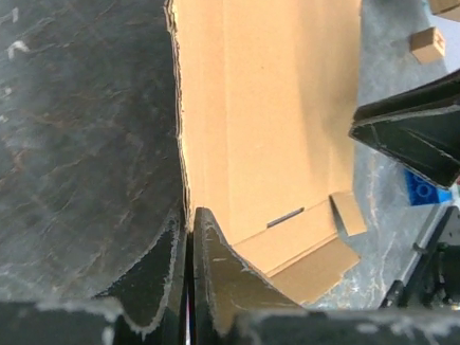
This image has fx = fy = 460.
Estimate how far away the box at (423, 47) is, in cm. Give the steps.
Actual size ≈ 4.2 cm
Edge pixels: (412, 52), (445, 40)
Size in the image = √((445 - 412)² + (52 - 40)²) = 35 px
Distance = focal length × actual size / size in the image = 460 × 4.2 / 35 = 55.2 cm
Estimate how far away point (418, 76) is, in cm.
58.5
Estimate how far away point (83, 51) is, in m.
0.268
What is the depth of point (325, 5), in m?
0.314
